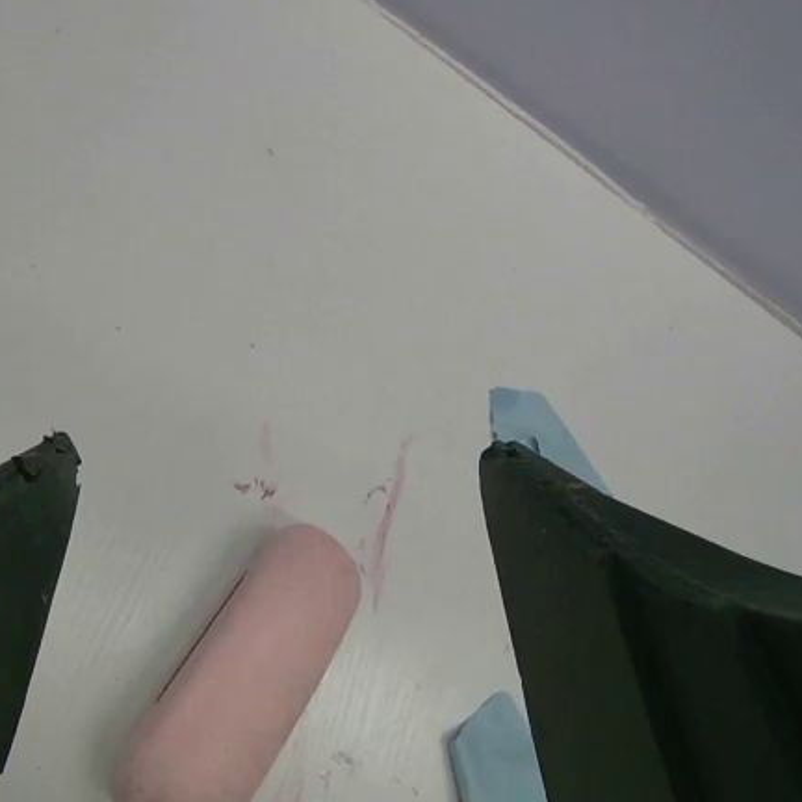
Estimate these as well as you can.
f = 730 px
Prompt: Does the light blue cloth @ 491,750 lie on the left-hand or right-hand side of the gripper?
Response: Right.

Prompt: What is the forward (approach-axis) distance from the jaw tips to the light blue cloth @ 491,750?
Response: 1.6 centimetres.

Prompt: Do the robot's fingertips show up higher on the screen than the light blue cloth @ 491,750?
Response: Yes.

